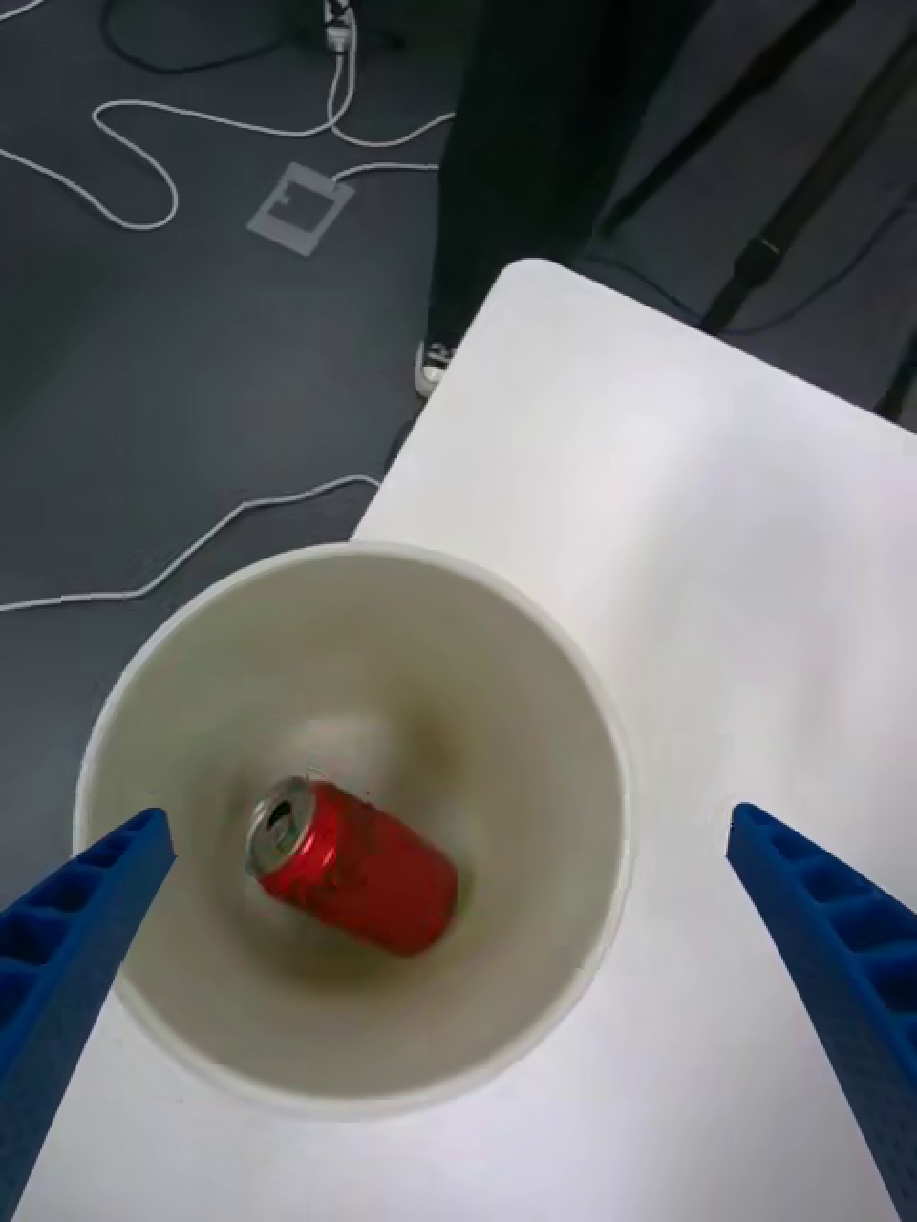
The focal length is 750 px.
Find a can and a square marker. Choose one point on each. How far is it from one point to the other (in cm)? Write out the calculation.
Can: pixel (354, 890), depth ≈ 35.3 cm
Square marker: pixel (291, 203), depth ≈ 158.8 cm
Difference in the image plane ≈ 105.2 cm
Depth difference = 158.8 − 35.3 = 123.5 cm
Straight-line distance = √(difference in the image plane² + depth difference²) = √(105.2² + 123.5²) = 162.2 cm
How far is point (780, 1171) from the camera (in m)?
0.473
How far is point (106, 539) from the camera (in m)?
1.325
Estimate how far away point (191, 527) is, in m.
1.352
